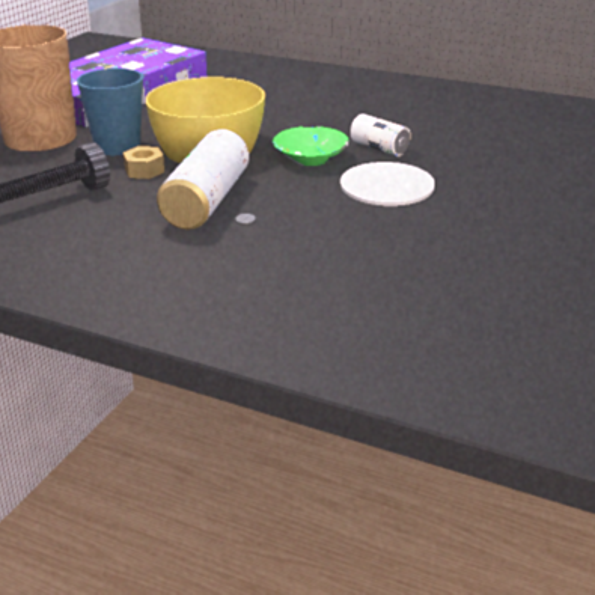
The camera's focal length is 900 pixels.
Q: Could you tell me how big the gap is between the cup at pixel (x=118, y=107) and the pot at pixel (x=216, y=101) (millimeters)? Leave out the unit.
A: 6
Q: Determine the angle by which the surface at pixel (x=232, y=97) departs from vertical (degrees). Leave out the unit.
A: 10
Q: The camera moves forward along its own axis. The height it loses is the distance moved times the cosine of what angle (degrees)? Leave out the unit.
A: 58
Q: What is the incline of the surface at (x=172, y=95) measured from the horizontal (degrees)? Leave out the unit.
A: 83
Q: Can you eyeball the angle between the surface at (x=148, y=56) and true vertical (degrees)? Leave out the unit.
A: 90
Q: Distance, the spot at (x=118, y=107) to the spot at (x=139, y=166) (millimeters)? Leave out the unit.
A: 78
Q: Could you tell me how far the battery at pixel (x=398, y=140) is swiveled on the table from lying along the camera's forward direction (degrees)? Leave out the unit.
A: 47
